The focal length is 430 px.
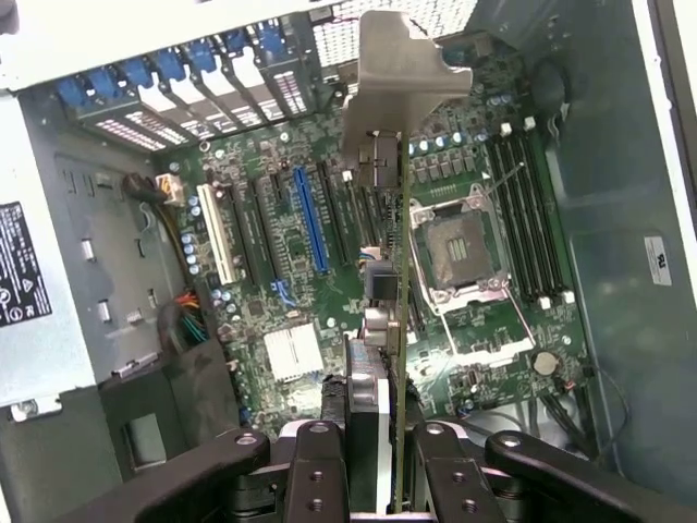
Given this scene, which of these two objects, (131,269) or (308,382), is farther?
(308,382)

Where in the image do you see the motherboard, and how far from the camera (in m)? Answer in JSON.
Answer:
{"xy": [272, 252], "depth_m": 0.372}

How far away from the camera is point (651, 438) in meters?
0.304

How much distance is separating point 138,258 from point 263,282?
10.2 centimetres

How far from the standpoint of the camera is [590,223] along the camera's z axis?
0.321 metres

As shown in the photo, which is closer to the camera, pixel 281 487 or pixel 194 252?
pixel 281 487

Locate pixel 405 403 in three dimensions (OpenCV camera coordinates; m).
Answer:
(0.017, 0.041, 0.129)

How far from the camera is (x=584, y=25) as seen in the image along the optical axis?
264mm

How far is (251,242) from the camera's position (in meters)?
0.372

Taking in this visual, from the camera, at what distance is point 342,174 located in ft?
1.207

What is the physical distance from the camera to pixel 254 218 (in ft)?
1.220

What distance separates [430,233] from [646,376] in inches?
7.32

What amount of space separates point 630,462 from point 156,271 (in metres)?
0.411

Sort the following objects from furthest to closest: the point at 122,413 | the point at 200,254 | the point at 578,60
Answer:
the point at 200,254, the point at 578,60, the point at 122,413

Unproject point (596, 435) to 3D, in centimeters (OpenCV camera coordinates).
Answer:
(22.5, 15.2, 38.3)

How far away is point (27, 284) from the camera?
23.2 cm

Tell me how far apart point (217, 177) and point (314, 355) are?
0.577 ft

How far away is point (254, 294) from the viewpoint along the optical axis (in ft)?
1.231
